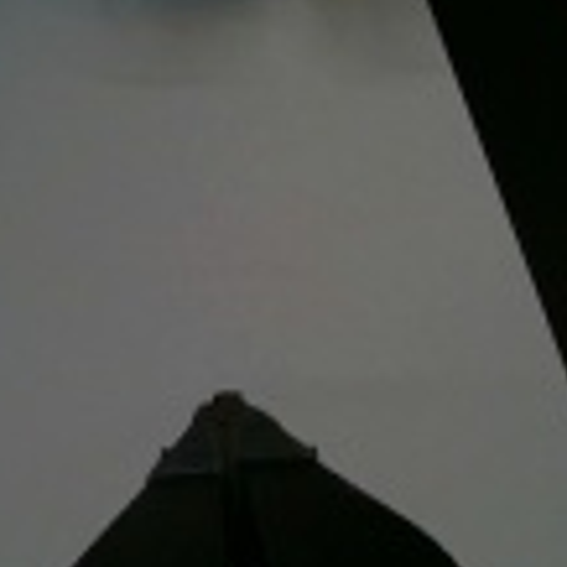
Along the optical axis, the spot at pixel (257, 85) is offset behind the spot at pixel (465, 429) by 9.1 cm.
In camera coordinates, the spot at pixel (39, 345) has a depth of 30.5 cm.
In this image, the depth of the spot at pixel (44, 449) is roughly 28.3 cm.
The spot at pixel (65, 345) appears at a camera distance of 30.7 cm.
From where the picture was taken, the spot at pixel (377, 423) is about 31.2 cm away.
The z-distance from the camera to the spot at pixel (179, 366) is 31.1 cm.
